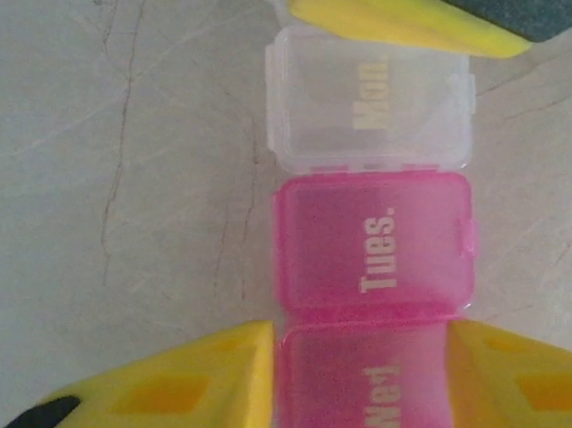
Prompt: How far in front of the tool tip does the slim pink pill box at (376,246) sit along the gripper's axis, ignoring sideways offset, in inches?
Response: ~0.4 in

